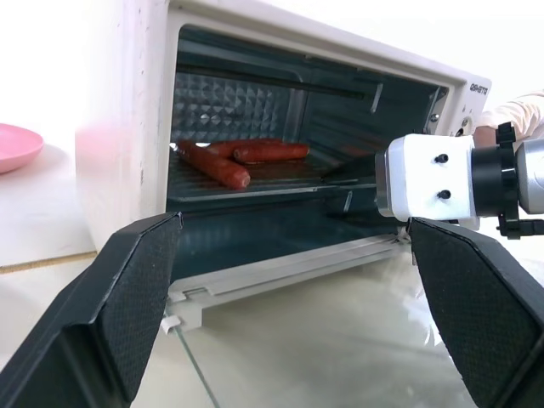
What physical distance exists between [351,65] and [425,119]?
0.142 m

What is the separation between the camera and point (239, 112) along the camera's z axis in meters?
0.449

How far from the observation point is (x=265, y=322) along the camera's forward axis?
9.67 inches

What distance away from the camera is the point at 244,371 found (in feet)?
0.675

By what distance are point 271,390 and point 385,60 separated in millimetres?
213

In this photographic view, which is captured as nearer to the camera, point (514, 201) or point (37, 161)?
point (514, 201)

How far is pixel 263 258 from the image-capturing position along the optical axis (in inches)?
11.36

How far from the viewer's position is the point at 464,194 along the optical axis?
0.195 metres

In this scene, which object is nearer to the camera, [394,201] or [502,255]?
[502,255]

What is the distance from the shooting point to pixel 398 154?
0.690 feet

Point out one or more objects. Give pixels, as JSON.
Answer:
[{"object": "sausage tray", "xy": [255, 177]}]

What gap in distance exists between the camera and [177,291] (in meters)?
0.198

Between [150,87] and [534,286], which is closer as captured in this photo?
[534,286]

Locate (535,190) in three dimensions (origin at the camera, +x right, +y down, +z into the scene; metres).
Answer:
(0.141, -0.008, 0.178)

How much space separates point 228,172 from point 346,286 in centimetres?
14.6

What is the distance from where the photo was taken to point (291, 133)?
0.501 metres

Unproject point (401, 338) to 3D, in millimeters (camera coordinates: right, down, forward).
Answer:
(98, 101, 250)
